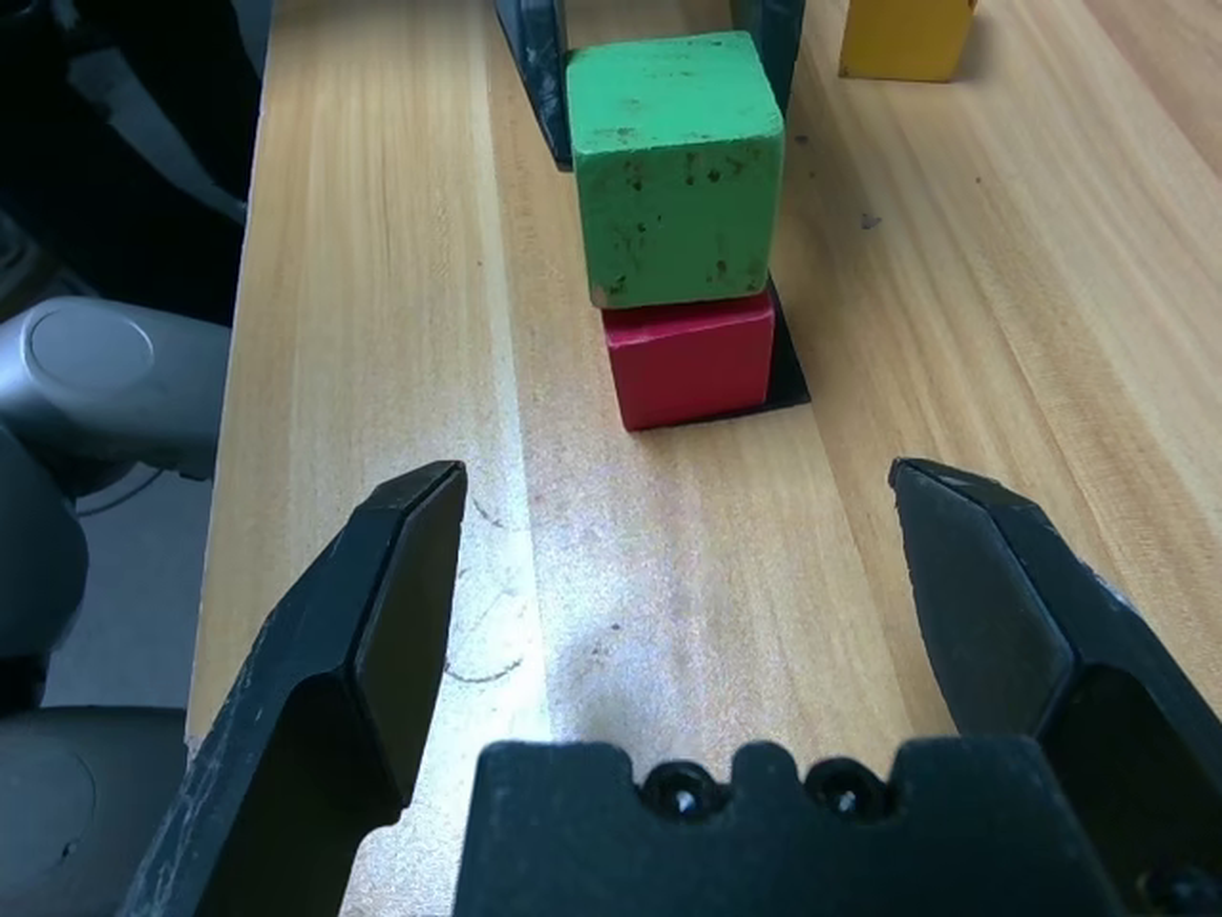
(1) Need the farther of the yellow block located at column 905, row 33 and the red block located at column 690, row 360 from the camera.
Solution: yellow block
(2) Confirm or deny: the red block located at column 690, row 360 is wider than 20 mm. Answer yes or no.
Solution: Yes.
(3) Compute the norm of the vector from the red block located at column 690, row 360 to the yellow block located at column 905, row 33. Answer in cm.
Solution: 15.4
